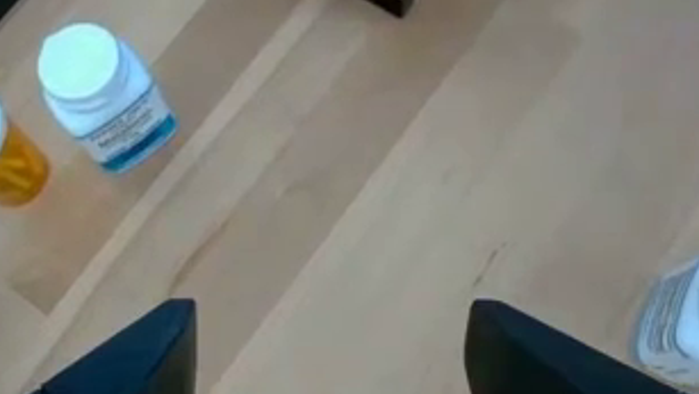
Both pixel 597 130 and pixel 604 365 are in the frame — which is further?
pixel 597 130

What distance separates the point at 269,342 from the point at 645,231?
19.5 centimetres

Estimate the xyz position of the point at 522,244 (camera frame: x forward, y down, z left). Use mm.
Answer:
(382, 24, -85)

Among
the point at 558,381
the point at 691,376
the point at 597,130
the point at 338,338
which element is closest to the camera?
the point at 558,381

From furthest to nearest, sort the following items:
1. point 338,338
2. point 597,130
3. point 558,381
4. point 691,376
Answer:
point 597,130 > point 338,338 > point 691,376 > point 558,381

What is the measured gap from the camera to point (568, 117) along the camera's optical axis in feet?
1.32

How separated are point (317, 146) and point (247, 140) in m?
0.04

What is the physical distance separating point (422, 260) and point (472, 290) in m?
0.03

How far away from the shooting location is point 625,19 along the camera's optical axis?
0.42 m

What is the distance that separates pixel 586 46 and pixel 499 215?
107 millimetres

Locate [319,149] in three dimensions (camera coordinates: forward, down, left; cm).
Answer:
(39.9, -2.6, 1.7)

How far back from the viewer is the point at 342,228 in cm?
38.5

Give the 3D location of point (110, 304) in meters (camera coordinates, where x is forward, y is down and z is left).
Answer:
(0.374, 0.056, 0.126)

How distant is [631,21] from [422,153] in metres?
0.14

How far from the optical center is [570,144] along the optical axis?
1.306 ft

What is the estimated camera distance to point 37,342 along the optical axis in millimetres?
368

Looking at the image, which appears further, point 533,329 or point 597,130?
point 597,130

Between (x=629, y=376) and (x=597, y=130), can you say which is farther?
(x=597, y=130)

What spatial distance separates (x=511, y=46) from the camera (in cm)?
41.6

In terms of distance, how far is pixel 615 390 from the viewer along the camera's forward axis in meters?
0.08

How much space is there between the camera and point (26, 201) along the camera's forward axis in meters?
0.39

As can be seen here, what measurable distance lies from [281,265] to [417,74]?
0.425ft

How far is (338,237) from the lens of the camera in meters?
0.38
